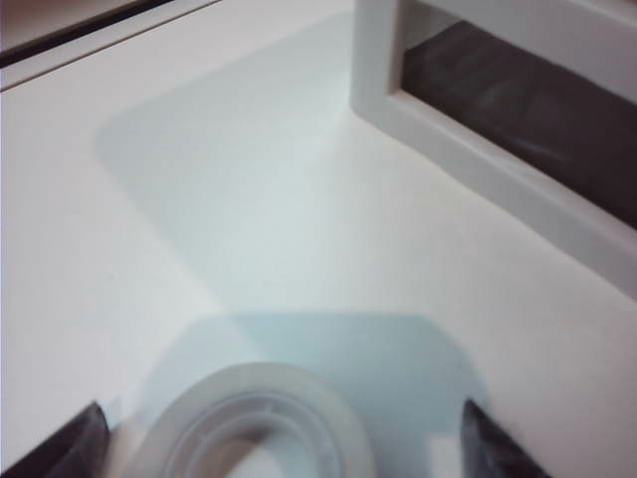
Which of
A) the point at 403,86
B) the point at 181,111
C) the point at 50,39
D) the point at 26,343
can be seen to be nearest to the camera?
the point at 26,343

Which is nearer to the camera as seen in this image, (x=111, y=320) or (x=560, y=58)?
(x=560, y=58)

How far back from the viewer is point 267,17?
22.1 cm

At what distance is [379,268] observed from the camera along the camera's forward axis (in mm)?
133

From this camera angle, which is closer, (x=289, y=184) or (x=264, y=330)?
(x=264, y=330)

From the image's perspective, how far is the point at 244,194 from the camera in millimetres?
152

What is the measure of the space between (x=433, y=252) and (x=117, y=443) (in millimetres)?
97

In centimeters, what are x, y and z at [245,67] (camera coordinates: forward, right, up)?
(19.7, -3.5, 7.5)

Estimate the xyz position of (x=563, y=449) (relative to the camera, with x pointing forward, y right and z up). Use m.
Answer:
(0.104, 0.054, -0.048)

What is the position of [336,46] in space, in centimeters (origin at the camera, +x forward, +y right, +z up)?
(20.6, 0.4, 8.8)

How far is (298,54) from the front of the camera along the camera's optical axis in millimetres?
202

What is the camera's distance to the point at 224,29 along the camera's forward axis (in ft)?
0.706

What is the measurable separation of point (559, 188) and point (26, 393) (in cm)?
14.9

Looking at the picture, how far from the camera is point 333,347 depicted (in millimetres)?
119

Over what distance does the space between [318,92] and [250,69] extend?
0.110 ft

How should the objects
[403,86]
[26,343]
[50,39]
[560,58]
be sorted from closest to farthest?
1. [560,58]
2. [26,343]
3. [403,86]
4. [50,39]

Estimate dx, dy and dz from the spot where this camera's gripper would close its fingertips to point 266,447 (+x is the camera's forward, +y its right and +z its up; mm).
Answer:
(9, -5, -10)

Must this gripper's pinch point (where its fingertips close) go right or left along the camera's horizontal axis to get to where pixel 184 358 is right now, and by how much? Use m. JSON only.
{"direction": "left", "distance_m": 0.028}

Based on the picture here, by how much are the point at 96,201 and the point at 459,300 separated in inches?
4.72

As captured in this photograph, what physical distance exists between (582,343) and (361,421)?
0.204ft

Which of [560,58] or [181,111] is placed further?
[181,111]

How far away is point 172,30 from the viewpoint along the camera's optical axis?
215 mm

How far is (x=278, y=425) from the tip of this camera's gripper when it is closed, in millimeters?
12

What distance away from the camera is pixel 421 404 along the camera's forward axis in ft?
0.360

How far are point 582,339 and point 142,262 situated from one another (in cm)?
12.5

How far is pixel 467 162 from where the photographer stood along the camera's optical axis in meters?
0.142
